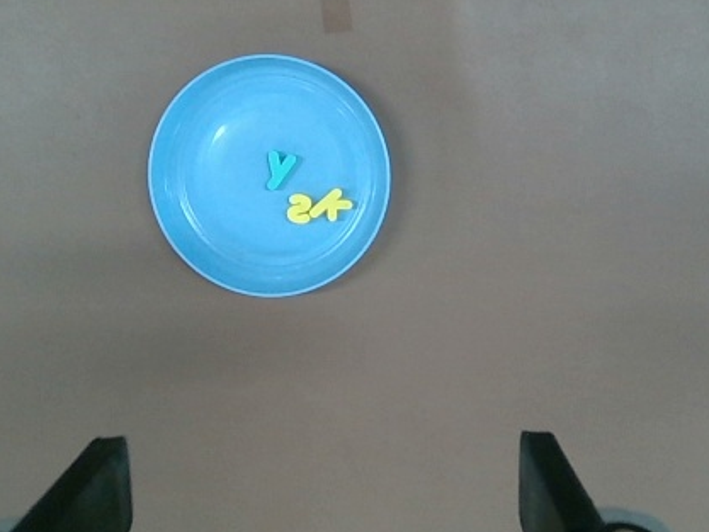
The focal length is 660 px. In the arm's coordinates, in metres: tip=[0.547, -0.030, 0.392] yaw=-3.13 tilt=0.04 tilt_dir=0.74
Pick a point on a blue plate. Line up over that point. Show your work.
Blue plate: pixel (255, 106)
Spot straight below the gripper: (371, 219)
Offset right in the picture ≈ -0.095 m
Offset up in the picture ≈ 0.095 m
Picture right, in the arm's axes = (cos(yaw), sin(yaw)) = (cos(-3.13), sin(-3.13)) = (-1.000, -0.012)
Picture up, in the arm's axes = (-sin(yaw), cos(yaw)) = (0.012, -1.000)
Move = offset right * picture right + offset up * picture up = -0.095 * (-1.000, -0.012) + 0.095 * (0.012, -1.000) = (0.096, -0.094) m
Goal = tip + move = (0.547, -0.030) + (0.096, -0.094) = (0.643, -0.124) m
Length of the move = sqrt(0.096^2 + (-0.094)^2) = 0.134 m
Lined up before the move (within 0.02 m)? 0.134 >= 0.02, so no
